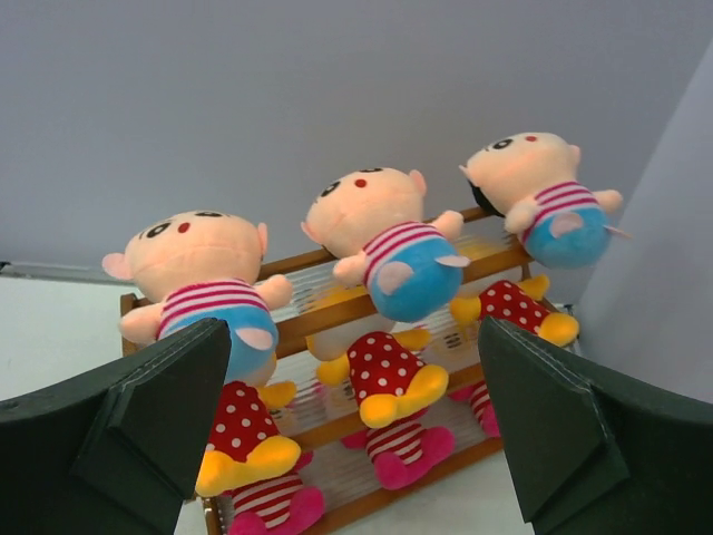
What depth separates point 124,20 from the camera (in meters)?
0.559

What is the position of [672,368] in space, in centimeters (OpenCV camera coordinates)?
(40.8, 13.1, 55.5)

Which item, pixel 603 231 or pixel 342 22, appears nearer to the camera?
pixel 603 231

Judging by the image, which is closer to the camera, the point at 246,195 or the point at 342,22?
the point at 342,22

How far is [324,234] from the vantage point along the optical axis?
413 millimetres

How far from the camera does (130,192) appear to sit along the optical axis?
2.453 feet

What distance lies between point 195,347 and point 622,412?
10.3 cm

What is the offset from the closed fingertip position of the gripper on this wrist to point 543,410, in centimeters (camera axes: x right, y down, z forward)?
(4.6, 1.4, -4.9)

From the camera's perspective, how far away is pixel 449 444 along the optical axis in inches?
20.99

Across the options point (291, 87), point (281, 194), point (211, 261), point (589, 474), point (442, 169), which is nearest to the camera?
point (589, 474)

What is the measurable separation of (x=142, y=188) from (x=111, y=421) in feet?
2.453

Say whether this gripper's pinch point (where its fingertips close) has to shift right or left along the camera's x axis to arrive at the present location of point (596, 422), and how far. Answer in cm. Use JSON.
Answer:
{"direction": "right", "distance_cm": 4.6}

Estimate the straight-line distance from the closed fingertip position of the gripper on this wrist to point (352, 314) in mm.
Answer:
268

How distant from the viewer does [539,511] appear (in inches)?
4.04

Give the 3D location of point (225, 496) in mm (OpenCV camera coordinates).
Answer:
(-156, 280, 529)

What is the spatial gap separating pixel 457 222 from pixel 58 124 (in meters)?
0.638

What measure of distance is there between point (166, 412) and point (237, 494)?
444mm

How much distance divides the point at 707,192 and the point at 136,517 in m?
0.646

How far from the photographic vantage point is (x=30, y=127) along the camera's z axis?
679mm

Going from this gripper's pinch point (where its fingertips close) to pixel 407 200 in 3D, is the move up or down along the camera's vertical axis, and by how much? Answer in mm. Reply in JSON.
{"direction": "up", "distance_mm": 80}

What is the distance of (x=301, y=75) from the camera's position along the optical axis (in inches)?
23.11

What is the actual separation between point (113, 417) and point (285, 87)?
0.587 m

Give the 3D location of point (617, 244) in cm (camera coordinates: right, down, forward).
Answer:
(42.4, -3.4, 70.0)

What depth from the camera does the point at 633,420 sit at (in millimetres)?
67

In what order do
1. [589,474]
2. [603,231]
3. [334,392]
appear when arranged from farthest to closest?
[334,392], [603,231], [589,474]

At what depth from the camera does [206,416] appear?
0.133 meters

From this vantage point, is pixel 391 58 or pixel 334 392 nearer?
pixel 334 392
